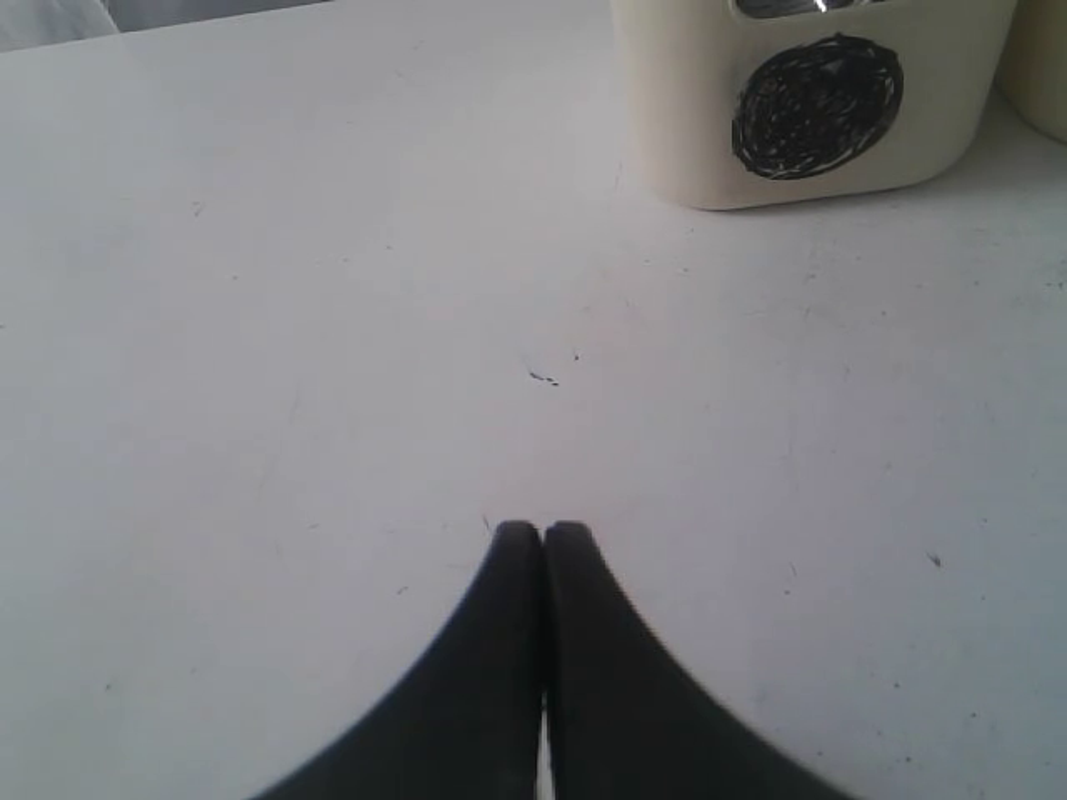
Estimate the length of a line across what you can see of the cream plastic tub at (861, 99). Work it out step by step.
Real size: about 14.4 cm
Opposite edges: (631, 104), (982, 104)
Size in the image = 982 - 631 = 351 px
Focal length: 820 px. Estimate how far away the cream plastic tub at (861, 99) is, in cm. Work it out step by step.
Distance from the camera = focal length * real size / size in the image = 820 * 14.4 / 351 = 33.6 cm
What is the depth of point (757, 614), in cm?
23.8
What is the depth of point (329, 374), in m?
0.34
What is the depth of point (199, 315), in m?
0.38
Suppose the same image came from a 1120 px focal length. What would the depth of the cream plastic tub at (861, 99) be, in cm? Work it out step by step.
Distance from the camera = focal length * real size / size in the image = 1120 * 14.4 / 351 = 45.9 cm
